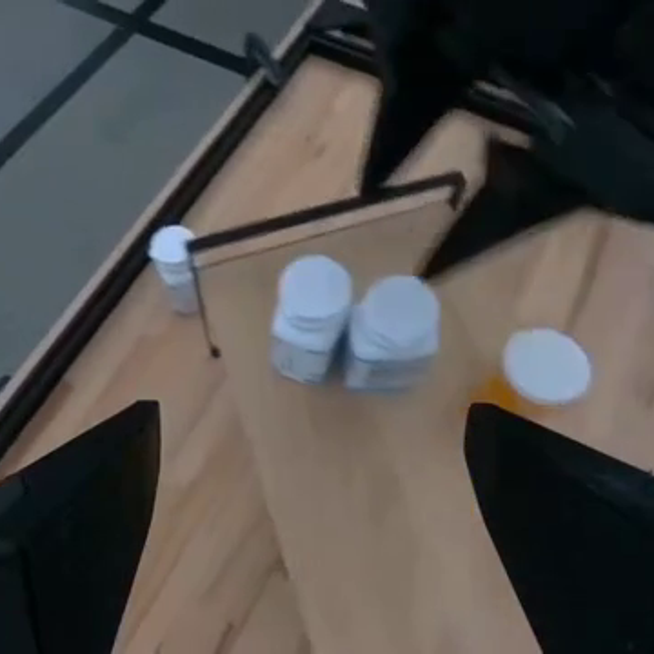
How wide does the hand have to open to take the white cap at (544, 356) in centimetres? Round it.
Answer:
5 centimetres
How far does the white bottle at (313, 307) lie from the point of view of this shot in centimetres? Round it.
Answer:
31 centimetres
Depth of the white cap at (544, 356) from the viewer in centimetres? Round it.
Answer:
31 centimetres
